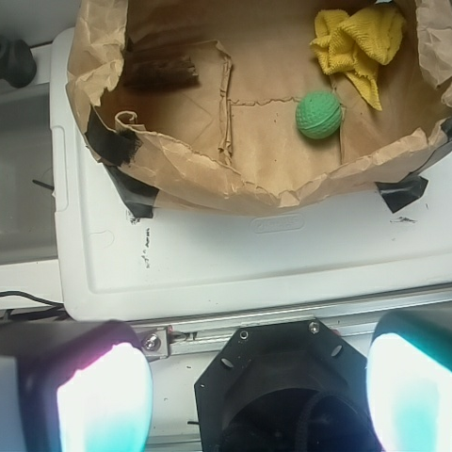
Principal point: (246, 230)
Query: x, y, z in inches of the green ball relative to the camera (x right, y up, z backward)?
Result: (2.4, 3.8, -10.0)
